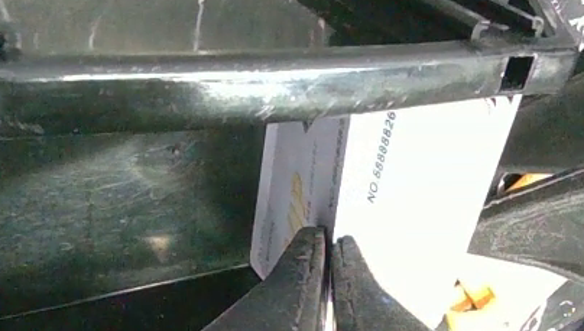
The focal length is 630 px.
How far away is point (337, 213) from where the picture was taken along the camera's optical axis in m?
0.141

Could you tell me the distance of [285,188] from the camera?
16.3 cm

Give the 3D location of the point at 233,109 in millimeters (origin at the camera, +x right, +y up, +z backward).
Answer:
(-8, 8, -91)

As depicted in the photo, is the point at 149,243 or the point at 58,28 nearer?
the point at 58,28

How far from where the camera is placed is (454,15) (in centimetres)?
11.6

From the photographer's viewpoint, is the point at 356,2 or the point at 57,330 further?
the point at 57,330

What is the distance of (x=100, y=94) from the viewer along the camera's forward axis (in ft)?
0.264

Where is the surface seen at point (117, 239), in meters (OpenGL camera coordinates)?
(-0.050, -0.021, -0.185)

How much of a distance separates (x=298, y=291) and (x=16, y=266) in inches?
4.09

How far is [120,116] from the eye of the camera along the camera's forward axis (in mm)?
84

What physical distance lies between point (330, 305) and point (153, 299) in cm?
7.9

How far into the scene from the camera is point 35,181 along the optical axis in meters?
0.164

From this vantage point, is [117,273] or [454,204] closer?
[454,204]

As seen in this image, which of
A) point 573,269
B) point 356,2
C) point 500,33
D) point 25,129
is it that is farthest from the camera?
point 573,269

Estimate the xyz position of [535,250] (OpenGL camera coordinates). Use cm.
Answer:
(7.2, -2.5, -17.8)

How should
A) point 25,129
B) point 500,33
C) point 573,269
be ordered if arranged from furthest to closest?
point 573,269
point 500,33
point 25,129

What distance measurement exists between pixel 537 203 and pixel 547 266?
27mm

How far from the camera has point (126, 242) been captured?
0.187m

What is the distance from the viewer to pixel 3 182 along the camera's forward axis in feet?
0.525

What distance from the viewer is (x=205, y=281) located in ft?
0.678

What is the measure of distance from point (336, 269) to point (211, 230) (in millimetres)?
85

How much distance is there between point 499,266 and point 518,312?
5.3 centimetres

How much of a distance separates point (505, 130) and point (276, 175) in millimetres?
60
